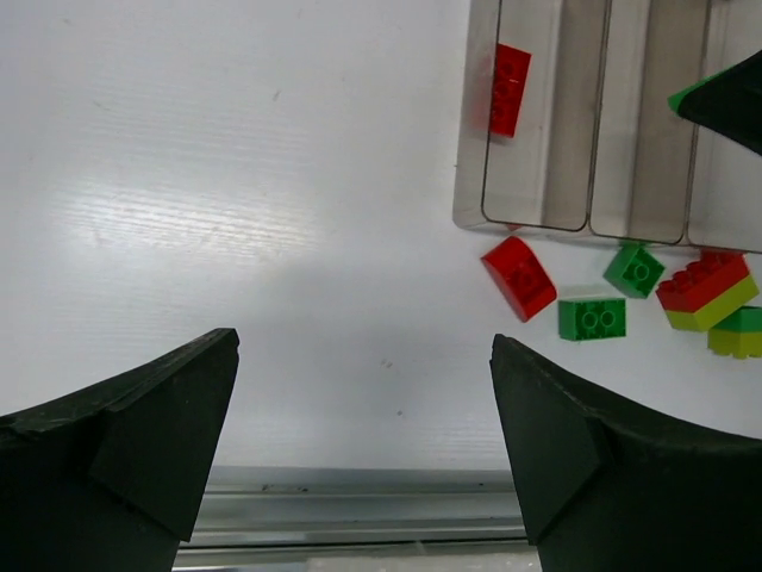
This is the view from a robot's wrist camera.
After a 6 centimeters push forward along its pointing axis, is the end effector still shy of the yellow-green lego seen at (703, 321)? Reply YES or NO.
YES
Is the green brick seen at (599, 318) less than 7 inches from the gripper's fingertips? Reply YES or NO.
NO
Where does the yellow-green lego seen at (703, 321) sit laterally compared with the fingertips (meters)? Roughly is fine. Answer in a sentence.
The left/right gap between the gripper fingers and the yellow-green lego seen at (703, 321) measures 0.27 meters to the right.
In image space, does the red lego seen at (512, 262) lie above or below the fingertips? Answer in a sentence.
In the frame, the red lego seen at (512, 262) is above the fingertips.
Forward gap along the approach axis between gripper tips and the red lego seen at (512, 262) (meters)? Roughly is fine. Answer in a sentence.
To be level with the red lego seen at (512, 262), the gripper must still advance 0.16 meters.
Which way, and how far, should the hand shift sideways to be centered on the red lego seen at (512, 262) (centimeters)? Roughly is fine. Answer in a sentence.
Laterally, the red lego seen at (512, 262) lies away from the gripper tips by 10 centimeters to the right.
